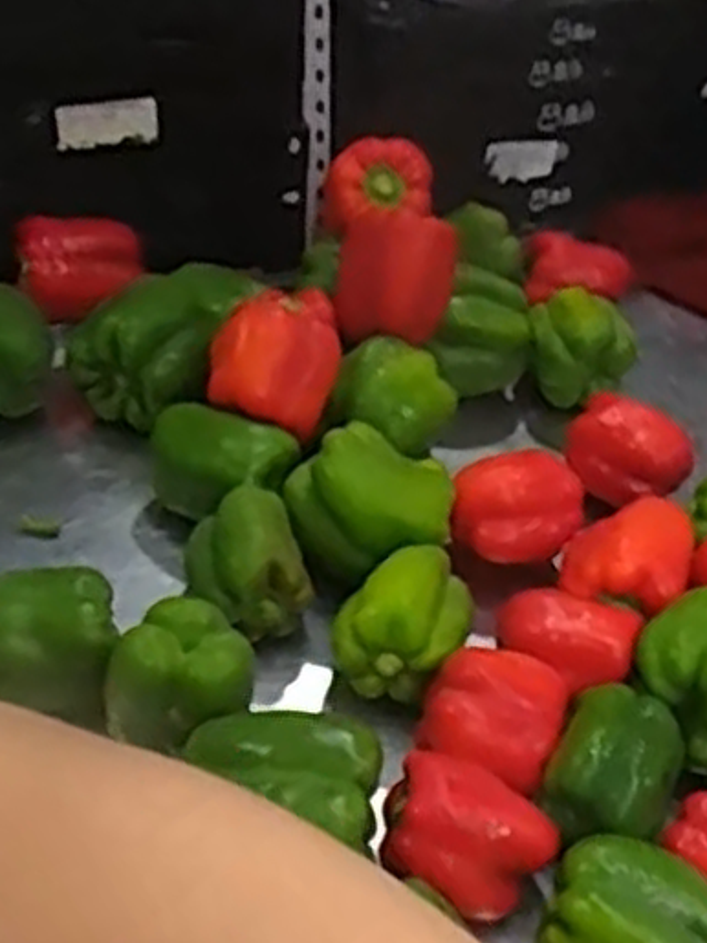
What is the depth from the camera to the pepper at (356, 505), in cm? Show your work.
Opposite edges: (294, 533), (442, 466)
True size across the view ≈ 10.9 cm
Size in the image = √((442 − 294)² + (533 − 466)²) = 162 px
Focal length ≈ 1240 px
Distance from the camera = focal length × true size / size in the image = 1240 × 10.9 / 162 = 83.4 cm
